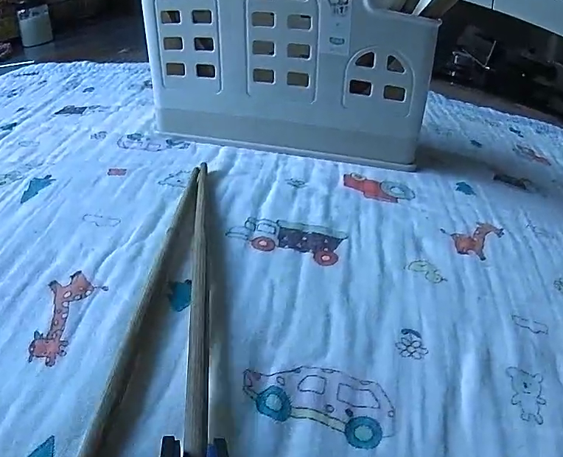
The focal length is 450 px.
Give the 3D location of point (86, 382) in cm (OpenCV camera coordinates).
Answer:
(-6.9, 5.4, 14.5)

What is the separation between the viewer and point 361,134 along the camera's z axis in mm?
303

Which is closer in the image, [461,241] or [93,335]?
[93,335]

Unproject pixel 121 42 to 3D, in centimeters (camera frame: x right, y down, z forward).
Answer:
(-25.9, -34.3, 72.5)

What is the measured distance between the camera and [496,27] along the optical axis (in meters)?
0.992

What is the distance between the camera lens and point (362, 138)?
0.996 feet

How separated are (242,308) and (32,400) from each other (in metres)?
0.090

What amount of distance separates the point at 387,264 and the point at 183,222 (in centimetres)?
10.2

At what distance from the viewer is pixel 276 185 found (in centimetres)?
26.6

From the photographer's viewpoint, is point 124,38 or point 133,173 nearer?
point 133,173

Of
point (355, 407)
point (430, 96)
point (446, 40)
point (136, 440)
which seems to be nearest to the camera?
point (136, 440)

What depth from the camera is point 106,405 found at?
0.134 m

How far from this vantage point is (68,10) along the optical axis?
2.997 feet

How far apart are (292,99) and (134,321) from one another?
190mm

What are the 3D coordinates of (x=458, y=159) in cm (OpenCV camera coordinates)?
(14.2, -6.1, 34.4)

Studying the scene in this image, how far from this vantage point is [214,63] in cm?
29.2

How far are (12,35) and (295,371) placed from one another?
966mm

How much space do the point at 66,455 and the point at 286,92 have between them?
249mm

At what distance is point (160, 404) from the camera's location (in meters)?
0.140

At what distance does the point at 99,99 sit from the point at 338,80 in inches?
9.60

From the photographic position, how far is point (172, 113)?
0.321m

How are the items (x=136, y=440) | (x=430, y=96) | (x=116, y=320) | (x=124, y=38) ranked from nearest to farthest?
(x=136, y=440), (x=116, y=320), (x=430, y=96), (x=124, y=38)

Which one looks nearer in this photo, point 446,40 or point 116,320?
point 116,320
